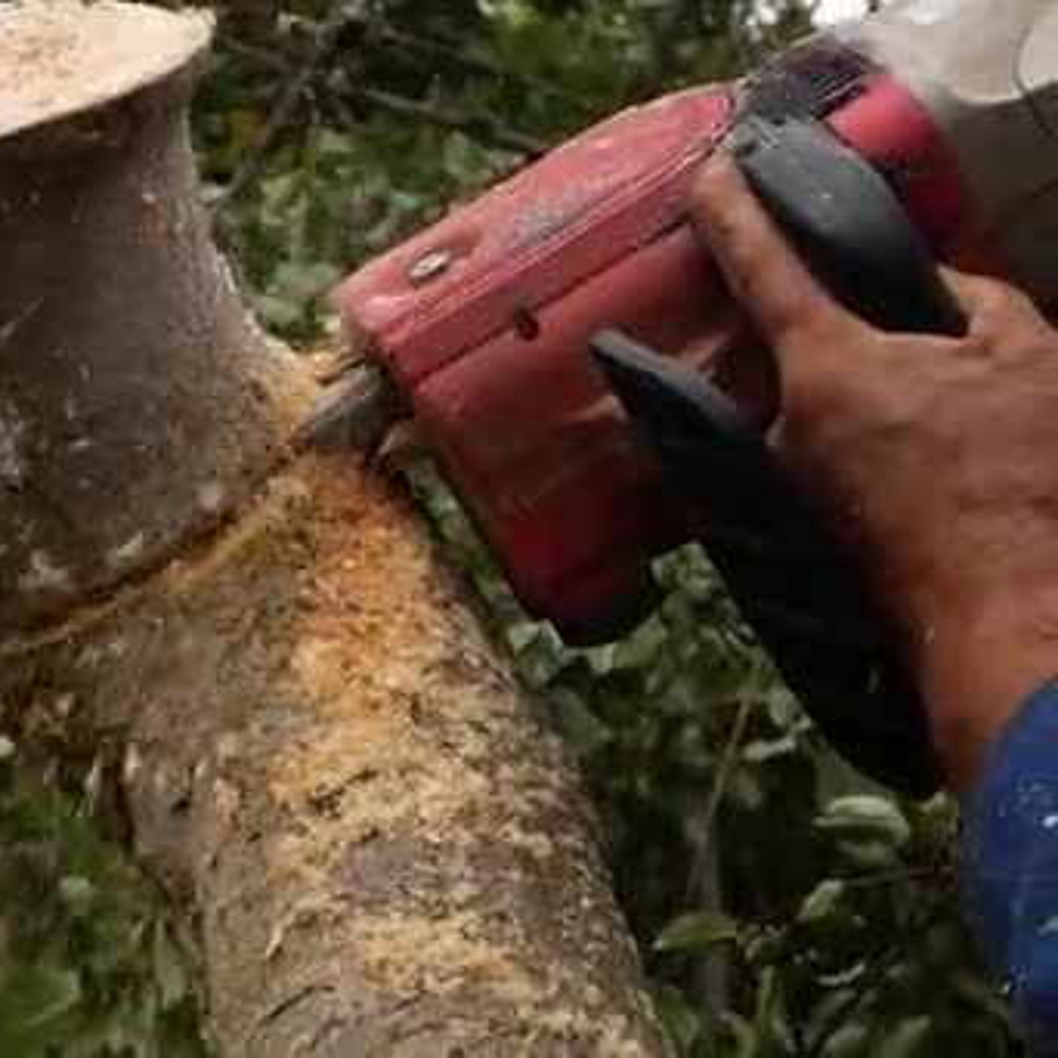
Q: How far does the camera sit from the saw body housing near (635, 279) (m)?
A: 1.88 meters
